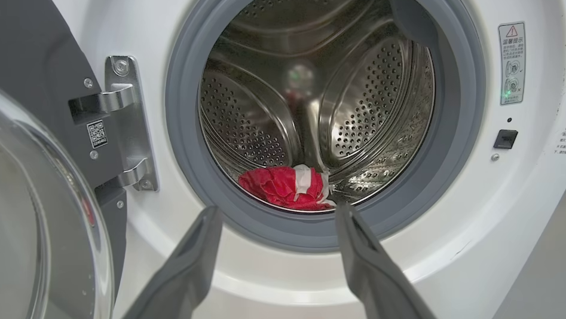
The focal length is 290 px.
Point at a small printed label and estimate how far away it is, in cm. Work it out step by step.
Pixel: (511, 31)
Edges: (511, 23), (513, 103)
Size in the image = sqrt((513 - 511)^2 + (103 - 23)^2) = 80 px
Actual size ≈ 7.8 cm
Depth = focal length * actual size / size in the image = 290 * 7.8 / 80 = 28.3 cm
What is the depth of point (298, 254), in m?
0.368
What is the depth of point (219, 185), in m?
0.337
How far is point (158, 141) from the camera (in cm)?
29.3
